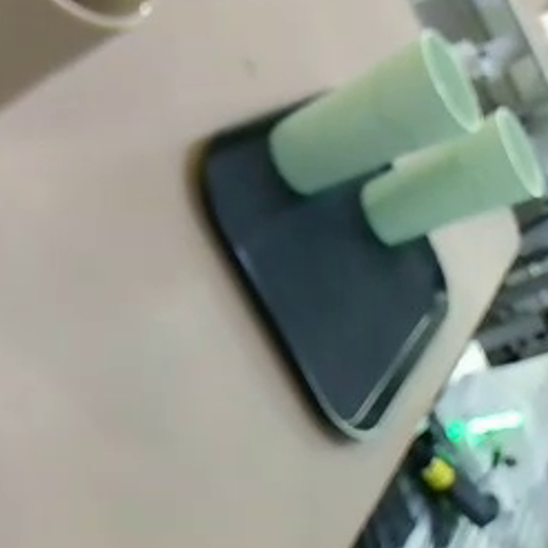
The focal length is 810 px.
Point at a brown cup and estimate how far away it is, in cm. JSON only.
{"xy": [38, 12], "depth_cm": 25.2}
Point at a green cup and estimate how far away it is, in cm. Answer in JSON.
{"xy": [413, 100], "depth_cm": 59.0}
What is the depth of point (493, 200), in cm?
73.4
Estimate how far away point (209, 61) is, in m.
0.626
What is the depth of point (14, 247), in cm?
40.5
